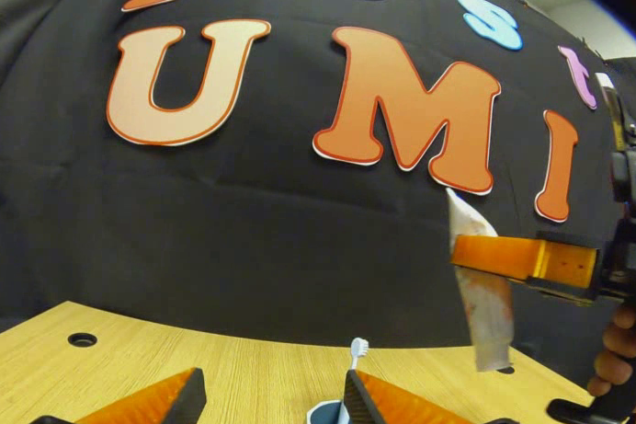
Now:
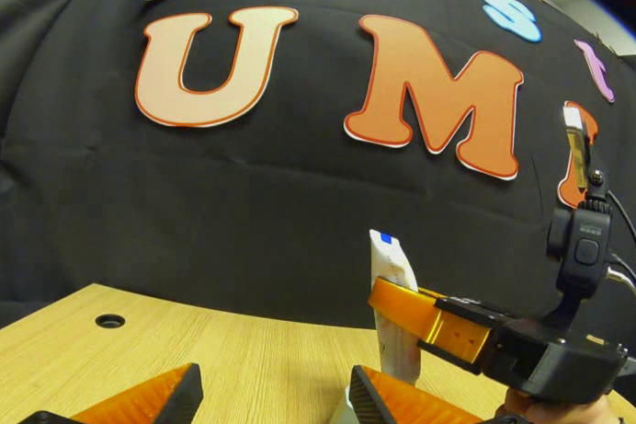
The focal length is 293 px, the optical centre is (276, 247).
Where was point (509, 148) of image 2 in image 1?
[484, 162]
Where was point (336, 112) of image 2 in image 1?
[306, 129]
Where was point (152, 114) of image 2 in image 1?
[122, 132]
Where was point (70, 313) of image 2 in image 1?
[44, 330]
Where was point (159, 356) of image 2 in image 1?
[130, 375]
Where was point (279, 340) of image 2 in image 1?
[250, 360]
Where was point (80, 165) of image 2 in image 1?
[53, 182]
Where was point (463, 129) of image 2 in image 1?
[436, 144]
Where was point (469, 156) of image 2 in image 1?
[442, 172]
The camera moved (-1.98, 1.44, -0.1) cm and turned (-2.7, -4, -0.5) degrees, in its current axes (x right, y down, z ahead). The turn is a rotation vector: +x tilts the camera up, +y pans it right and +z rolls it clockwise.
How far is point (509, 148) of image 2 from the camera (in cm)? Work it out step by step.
In image 1: (484, 162)
Lens distortion: too large to triangulate
Depth ≈ 43.7 cm
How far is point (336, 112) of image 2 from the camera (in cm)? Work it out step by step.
In image 1: (306, 129)
Lens distortion: too large to triangulate
Depth ≈ 47.2 cm
